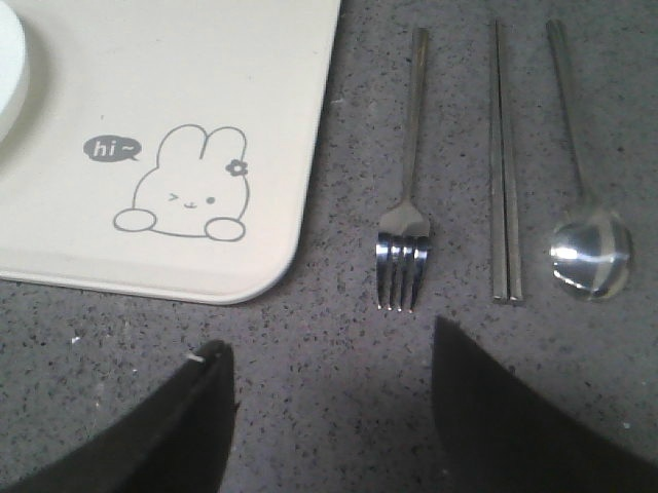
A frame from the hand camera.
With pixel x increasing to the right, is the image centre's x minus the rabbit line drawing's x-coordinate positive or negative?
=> positive
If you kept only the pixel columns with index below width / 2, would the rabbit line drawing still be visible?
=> yes
